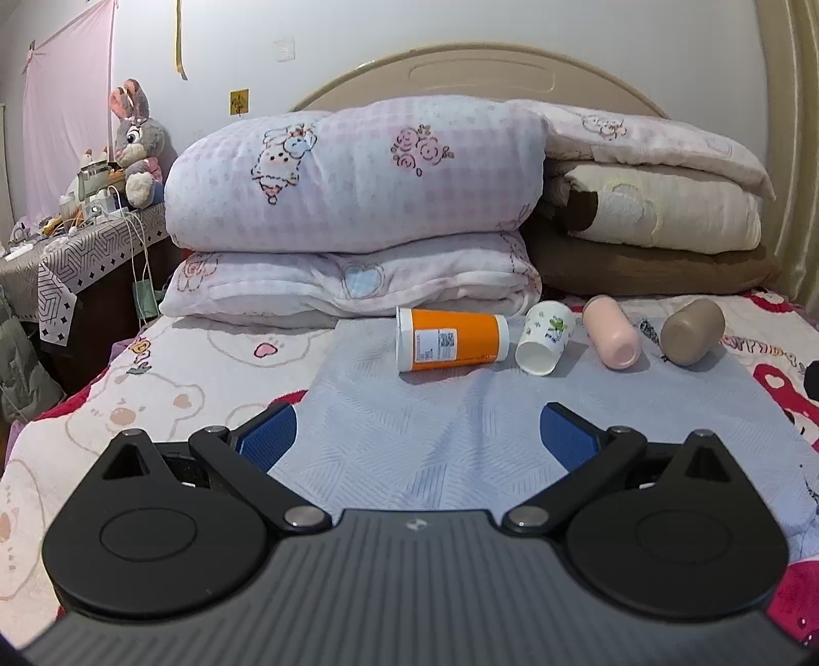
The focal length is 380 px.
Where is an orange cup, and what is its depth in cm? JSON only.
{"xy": [430, 338], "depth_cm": 44.3}
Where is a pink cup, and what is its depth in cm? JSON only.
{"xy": [612, 334], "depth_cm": 44.1}
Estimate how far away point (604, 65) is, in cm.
85.7
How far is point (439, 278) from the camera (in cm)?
56.4
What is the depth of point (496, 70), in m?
0.872
